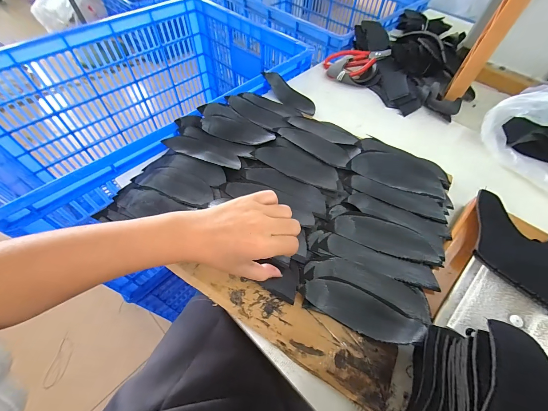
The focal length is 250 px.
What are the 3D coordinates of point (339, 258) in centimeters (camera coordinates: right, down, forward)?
(8.2, 6.6, 31.0)

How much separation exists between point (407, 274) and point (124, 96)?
864 millimetres

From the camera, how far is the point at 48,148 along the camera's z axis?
0.690 metres

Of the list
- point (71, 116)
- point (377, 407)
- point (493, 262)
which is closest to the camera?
point (377, 407)

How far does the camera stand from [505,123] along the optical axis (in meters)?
0.425

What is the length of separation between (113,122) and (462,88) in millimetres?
912

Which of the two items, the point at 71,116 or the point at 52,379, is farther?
the point at 52,379

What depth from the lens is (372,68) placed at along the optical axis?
540mm

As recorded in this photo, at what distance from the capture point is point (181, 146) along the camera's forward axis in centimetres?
40.3

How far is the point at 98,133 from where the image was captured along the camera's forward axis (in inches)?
29.97

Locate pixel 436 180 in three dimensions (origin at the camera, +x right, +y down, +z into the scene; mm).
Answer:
(238, -37, 363)

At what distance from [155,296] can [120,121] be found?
55.0cm

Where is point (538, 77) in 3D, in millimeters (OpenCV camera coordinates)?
(573, -277, 539)

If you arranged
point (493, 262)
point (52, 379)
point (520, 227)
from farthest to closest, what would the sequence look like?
1. point (52, 379)
2. point (520, 227)
3. point (493, 262)

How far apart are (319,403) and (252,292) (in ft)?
0.406

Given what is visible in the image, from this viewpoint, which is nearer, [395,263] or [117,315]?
[395,263]

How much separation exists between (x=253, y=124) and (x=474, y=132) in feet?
1.347

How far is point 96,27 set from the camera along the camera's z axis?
2.040ft

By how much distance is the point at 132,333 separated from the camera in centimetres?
99.0

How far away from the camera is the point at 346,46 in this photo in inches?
24.78

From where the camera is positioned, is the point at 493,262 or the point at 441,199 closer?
the point at 493,262

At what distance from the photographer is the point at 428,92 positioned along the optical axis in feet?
1.622

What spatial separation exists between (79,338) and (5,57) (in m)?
0.915
